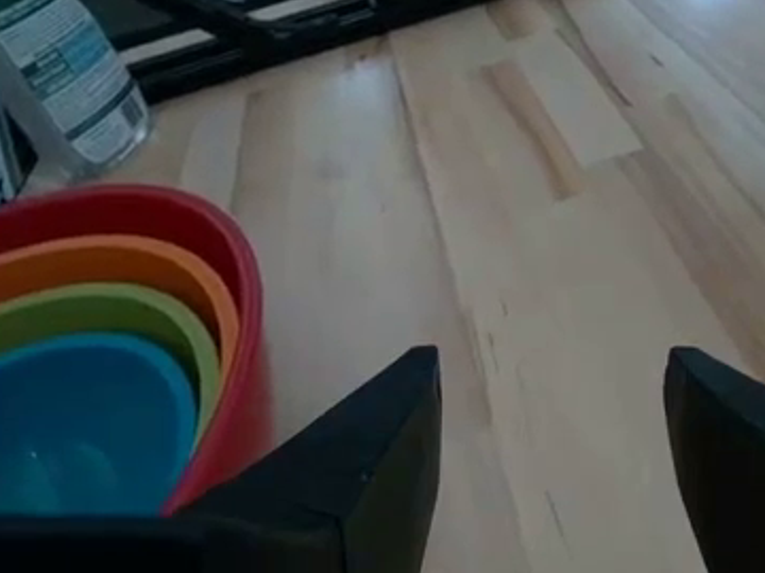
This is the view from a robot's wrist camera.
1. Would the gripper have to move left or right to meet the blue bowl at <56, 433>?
From what I can see, left.
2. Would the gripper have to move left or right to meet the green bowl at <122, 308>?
From what I can see, left.
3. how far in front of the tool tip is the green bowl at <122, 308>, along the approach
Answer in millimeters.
155 millimeters along the approach axis.
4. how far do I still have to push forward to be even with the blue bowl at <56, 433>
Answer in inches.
Approx. 5.4 inches.
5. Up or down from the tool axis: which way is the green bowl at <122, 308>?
Move down.
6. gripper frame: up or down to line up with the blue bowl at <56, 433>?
The gripper should go down.
